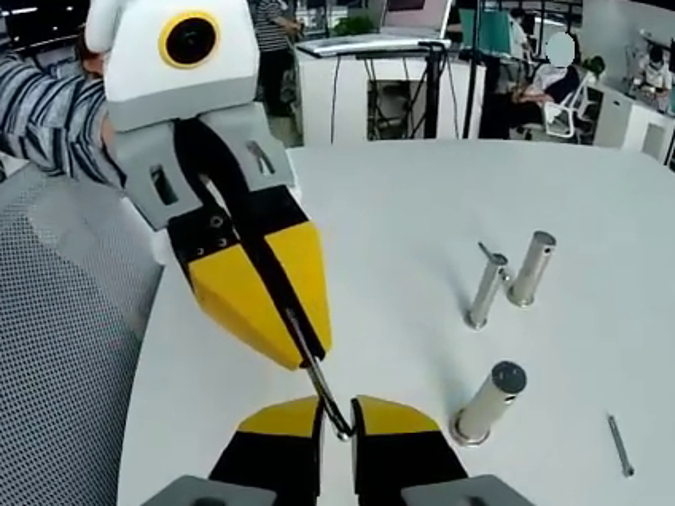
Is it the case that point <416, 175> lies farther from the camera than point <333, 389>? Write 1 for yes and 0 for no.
1
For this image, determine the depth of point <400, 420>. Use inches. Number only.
3.5
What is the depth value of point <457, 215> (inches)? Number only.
14.5
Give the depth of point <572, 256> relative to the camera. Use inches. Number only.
12.0
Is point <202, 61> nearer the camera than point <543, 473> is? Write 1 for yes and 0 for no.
1
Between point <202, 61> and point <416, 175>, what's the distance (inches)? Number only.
14.4
